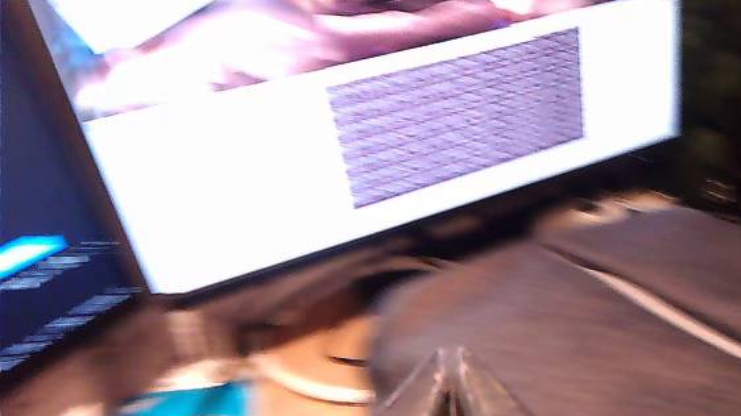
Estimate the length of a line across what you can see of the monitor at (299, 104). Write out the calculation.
True span ~ 55.8 cm
Opposite edges: (70, 104), (678, 104)
Span in pixels = 678 - 70 = 608 px
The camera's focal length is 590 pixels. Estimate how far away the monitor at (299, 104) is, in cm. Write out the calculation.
Depth = focal length * true span / span in pixels = 590 * 55.8 / 608 = 54.1 cm
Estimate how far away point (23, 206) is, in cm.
37.9
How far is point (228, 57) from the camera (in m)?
0.433
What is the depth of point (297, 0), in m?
0.442
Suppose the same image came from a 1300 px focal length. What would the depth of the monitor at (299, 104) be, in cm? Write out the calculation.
Depth = focal length * true span / span in pixels = 1300 * 55.8 / 608 = 119.3 cm
